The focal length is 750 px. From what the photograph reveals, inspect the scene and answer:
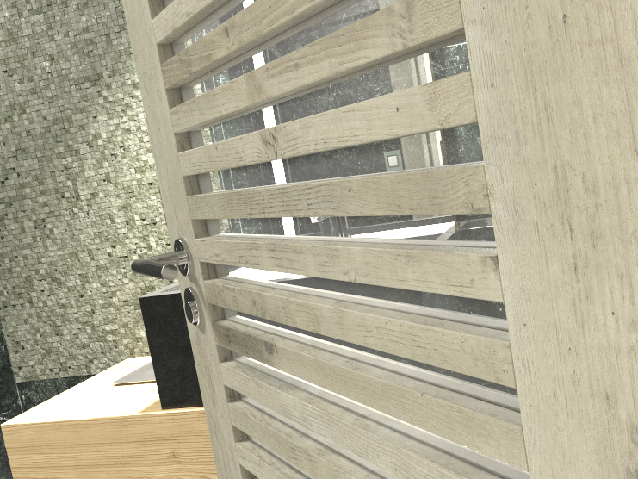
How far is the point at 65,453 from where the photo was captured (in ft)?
7.45

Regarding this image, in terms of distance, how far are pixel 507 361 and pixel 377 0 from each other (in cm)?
32

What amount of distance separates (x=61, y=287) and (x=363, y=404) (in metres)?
2.43

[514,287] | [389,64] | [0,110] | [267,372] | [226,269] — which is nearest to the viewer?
[514,287]

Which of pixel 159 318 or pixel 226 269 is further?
pixel 159 318

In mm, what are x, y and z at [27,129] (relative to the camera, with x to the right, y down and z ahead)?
(-1059, -403, 2919)

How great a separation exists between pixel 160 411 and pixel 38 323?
1.10m

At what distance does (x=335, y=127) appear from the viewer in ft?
2.32

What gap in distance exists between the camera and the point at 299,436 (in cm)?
99

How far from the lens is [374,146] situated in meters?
0.69

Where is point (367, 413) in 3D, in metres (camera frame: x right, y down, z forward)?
(0.05, 0.19, 0.82)

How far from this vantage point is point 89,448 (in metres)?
2.24

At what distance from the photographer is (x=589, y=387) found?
0.47m

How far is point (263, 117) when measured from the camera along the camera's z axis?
0.91m

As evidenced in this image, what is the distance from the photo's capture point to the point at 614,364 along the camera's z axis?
45 centimetres

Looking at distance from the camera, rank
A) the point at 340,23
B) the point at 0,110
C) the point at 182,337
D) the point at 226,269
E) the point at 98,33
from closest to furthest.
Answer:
the point at 340,23
the point at 226,269
the point at 182,337
the point at 98,33
the point at 0,110

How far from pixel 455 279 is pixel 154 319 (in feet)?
5.42

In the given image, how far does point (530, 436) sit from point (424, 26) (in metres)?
0.31

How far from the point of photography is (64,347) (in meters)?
3.02

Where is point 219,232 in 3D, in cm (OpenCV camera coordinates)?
(-14, -1, 113)

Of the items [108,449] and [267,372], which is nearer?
[267,372]

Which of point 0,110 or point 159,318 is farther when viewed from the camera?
point 0,110

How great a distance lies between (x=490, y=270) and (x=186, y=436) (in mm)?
1736
